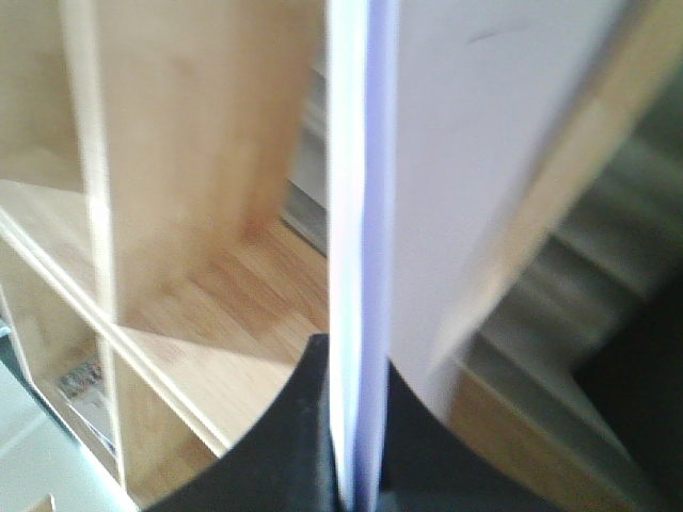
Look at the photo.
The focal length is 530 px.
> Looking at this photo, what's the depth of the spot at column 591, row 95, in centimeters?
I'd say 26.8 cm.
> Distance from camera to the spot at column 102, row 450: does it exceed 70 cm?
yes
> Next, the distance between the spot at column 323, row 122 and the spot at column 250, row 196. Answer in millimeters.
~167 mm
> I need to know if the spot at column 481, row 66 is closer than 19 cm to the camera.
no
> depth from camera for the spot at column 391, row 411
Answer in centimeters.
It's 8.5 cm away.
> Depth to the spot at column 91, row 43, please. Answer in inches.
Around 15.3 in.
